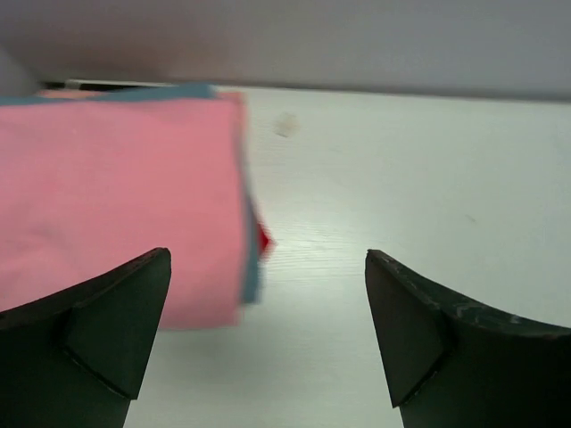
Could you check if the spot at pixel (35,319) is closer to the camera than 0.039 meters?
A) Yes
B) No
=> B) No
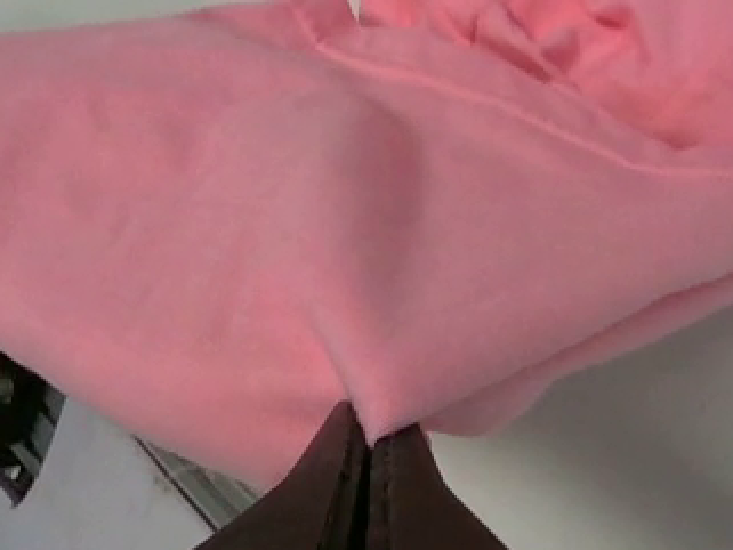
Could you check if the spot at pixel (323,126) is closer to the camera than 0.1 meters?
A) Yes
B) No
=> B) No
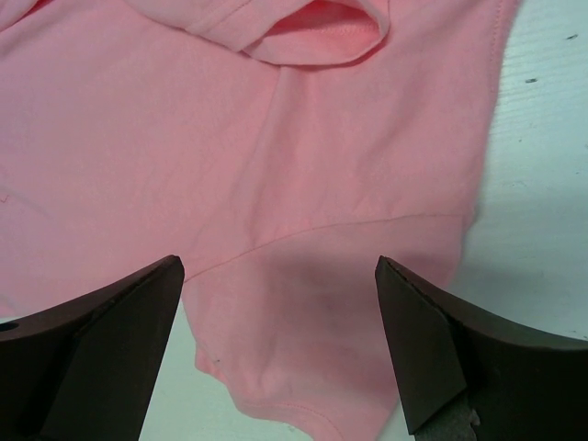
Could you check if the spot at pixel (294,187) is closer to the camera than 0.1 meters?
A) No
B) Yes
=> A) No
